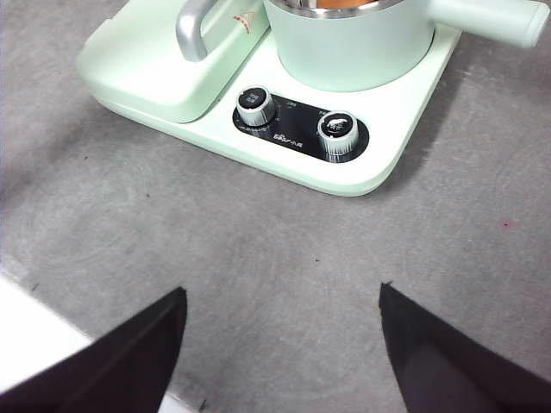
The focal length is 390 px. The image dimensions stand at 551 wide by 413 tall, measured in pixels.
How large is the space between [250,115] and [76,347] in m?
0.265

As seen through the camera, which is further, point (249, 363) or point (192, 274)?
point (192, 274)

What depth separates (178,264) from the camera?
1.237ft

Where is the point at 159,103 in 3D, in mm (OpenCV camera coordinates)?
(-109, -97, 371)

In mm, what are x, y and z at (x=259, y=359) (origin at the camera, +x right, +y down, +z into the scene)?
(-13, 126, 320)

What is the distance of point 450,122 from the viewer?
1.270 ft

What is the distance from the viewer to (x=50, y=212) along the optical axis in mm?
441

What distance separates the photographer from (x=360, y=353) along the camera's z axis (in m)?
0.307

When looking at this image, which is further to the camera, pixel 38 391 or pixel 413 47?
pixel 413 47

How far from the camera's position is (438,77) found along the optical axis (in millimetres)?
359

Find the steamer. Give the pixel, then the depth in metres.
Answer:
(352, 42), 0.314 metres

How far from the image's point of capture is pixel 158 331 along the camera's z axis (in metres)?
0.099

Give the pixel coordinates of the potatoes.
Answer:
[339,4]

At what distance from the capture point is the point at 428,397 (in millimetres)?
89

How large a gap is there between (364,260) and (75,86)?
0.454 meters

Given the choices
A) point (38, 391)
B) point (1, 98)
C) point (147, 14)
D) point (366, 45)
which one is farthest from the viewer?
point (1, 98)

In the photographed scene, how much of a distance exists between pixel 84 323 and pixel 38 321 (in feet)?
0.166

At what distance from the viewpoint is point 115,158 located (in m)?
0.460
